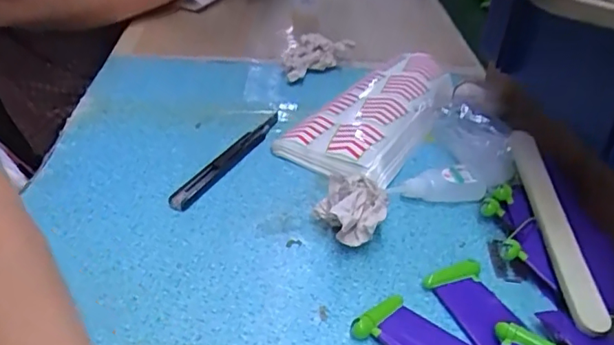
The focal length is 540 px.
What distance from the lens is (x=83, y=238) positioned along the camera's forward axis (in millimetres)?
380

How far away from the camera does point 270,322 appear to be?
33.5 centimetres

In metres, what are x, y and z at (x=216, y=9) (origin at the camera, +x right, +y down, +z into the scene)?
(-0.118, -0.213, 0.711)

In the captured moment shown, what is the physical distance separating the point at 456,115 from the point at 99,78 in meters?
0.356

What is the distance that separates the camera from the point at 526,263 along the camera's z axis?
0.374 meters

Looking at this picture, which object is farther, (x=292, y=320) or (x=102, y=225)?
(x=102, y=225)

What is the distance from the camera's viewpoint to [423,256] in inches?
15.54

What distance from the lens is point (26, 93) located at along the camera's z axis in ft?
2.259

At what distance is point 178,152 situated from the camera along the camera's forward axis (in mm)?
461

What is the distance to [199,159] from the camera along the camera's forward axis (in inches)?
17.83

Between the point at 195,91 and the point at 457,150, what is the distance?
0.914ft

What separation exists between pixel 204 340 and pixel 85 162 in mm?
204

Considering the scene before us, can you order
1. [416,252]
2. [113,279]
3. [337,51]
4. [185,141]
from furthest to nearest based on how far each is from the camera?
[337,51] → [185,141] → [416,252] → [113,279]

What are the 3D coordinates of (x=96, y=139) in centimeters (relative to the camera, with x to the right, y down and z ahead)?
(-18.3, -2.9, 47.1)

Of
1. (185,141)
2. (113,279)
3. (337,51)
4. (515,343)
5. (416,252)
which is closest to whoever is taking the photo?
(515,343)

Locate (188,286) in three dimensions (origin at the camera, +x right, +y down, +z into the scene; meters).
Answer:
(-0.076, 0.074, 0.352)

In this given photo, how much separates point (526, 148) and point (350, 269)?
7.38 inches

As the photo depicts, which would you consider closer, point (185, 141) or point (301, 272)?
point (301, 272)

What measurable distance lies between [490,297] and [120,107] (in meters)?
0.367

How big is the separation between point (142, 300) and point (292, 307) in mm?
94

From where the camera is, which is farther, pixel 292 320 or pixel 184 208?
pixel 184 208

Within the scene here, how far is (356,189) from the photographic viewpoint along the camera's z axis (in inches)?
15.08

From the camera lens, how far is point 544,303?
35.8 cm
